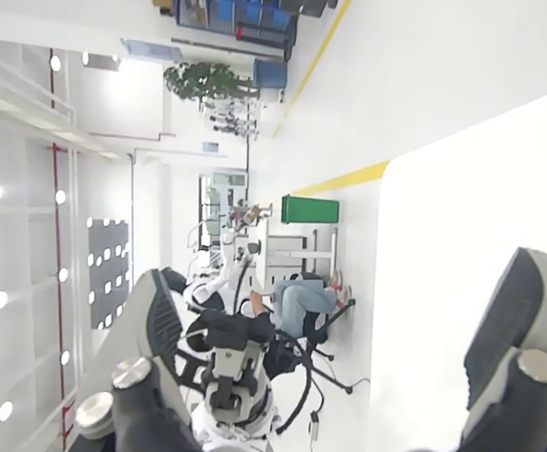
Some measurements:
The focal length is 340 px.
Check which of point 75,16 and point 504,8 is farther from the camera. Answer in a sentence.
Point 75,16 sits farther back.
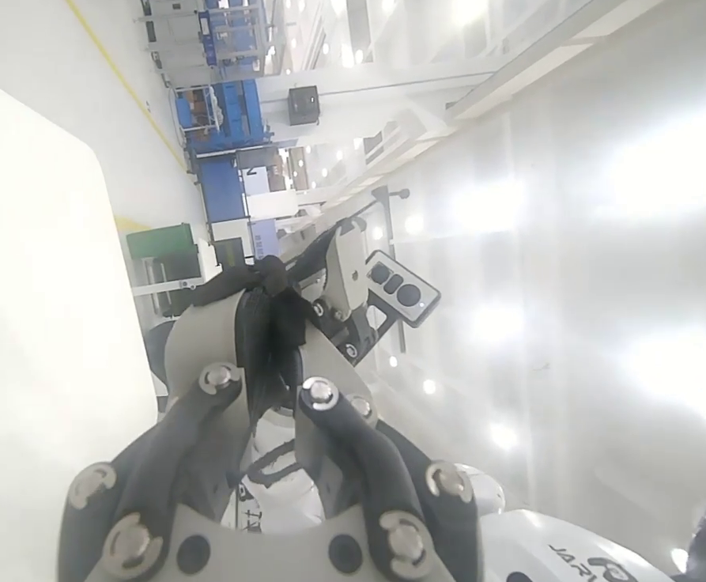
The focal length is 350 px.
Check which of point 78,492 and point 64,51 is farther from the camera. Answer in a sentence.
Point 64,51 sits farther back.
